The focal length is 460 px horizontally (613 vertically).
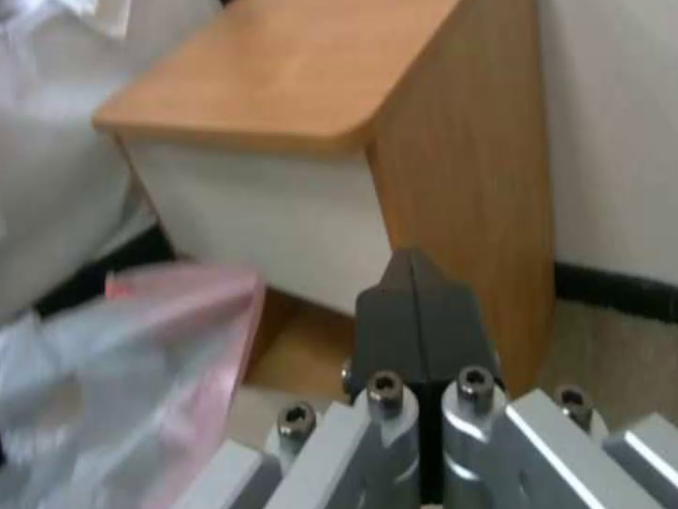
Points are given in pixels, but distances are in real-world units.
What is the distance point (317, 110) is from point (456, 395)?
250 mm

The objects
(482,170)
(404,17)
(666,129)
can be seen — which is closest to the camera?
(404,17)

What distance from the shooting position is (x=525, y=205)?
0.542 meters

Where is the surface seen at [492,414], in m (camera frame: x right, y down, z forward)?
(0.032, 0.025, 0.094)

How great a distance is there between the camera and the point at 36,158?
0.545m

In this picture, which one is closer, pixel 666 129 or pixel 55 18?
pixel 666 129

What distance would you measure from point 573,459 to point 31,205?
609 mm

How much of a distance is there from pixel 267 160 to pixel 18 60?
37.1 centimetres

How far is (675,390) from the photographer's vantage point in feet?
1.823

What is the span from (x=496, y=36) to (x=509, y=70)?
4.4 centimetres

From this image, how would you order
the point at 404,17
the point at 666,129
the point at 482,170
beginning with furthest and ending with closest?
1. the point at 666,129
2. the point at 482,170
3. the point at 404,17

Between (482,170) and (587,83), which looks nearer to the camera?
(482,170)

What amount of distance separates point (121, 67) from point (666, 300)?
774 mm

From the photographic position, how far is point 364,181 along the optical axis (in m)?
0.326

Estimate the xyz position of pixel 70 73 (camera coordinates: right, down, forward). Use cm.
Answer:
(-32.9, -16.8, 57.8)

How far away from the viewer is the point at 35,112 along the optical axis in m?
0.549

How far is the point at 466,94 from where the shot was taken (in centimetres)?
39.1

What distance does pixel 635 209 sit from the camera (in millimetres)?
558

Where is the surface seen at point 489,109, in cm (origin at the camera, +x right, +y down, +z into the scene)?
(14.8, -10.6, 43.1)

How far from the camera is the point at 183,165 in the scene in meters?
0.468

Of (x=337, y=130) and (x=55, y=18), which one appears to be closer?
(x=337, y=130)

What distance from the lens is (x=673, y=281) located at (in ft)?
1.894

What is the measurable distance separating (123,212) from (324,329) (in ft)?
1.054
